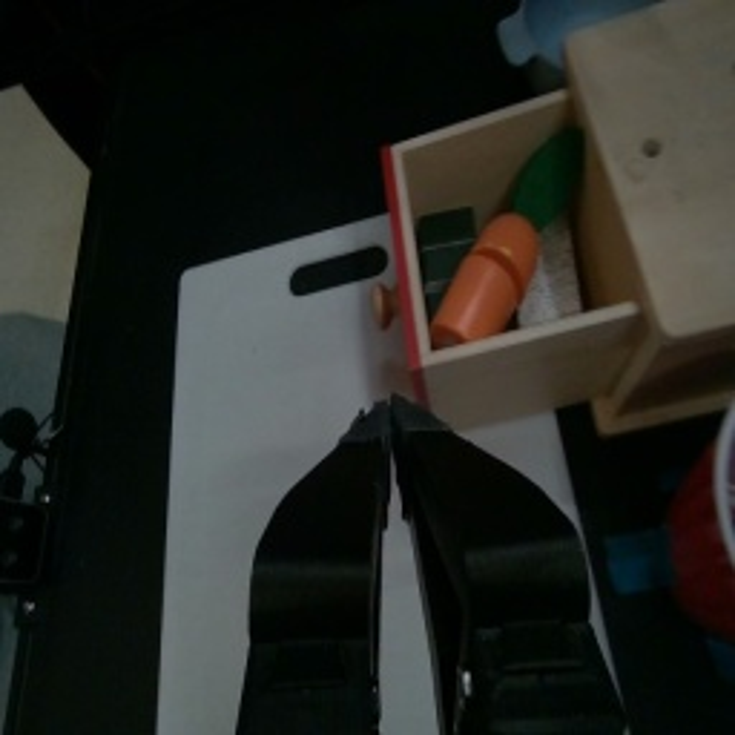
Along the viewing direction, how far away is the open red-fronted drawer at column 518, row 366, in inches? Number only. 9.5
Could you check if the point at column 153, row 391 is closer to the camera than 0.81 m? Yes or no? Yes.
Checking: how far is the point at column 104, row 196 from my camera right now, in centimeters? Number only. 45.8
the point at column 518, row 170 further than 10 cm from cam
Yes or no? Yes.
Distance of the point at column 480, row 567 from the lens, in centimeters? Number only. 7.2
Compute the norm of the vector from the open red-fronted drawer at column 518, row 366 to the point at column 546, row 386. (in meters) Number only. 0.036
